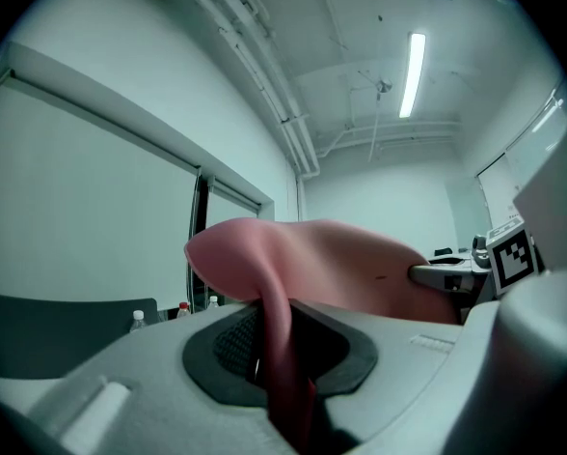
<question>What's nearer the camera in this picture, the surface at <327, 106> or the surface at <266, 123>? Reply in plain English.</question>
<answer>In the depth comparison of the surface at <327, 106> and the surface at <266, 123>, the closer one is the surface at <266, 123>.</answer>
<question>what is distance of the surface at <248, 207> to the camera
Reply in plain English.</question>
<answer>Seen from the camera, the surface at <248, 207> lies at a depth of 1.47 m.</answer>
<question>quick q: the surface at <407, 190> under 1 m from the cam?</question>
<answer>No</answer>
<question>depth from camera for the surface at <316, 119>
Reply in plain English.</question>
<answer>In this image, the depth of the surface at <316, 119> is roughly 2.38 m.</answer>
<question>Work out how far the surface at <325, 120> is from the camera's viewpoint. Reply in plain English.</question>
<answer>The distance from the camera to the surface at <325, 120> is 2.40 m.</answer>
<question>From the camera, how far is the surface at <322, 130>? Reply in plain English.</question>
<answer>Measured from the camera, the surface at <322, 130> is 2.65 m away.</answer>
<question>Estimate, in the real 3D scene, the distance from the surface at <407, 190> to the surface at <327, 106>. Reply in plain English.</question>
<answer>The real-world distance between the surface at <407, 190> and the surface at <327, 106> is approximately 2.21 m.</answer>
